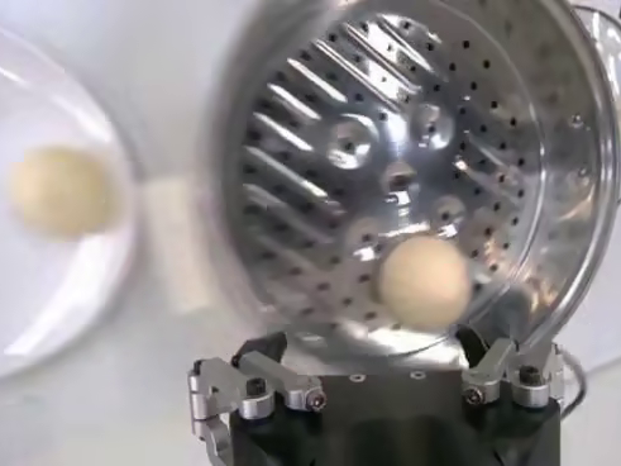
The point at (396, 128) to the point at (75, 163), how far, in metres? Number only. 0.287
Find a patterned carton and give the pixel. no patterned carton in view
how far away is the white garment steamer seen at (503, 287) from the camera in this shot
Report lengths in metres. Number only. can't see any white garment steamer
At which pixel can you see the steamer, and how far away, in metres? (576, 152), 0.309 m
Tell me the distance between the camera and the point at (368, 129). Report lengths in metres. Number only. 0.309
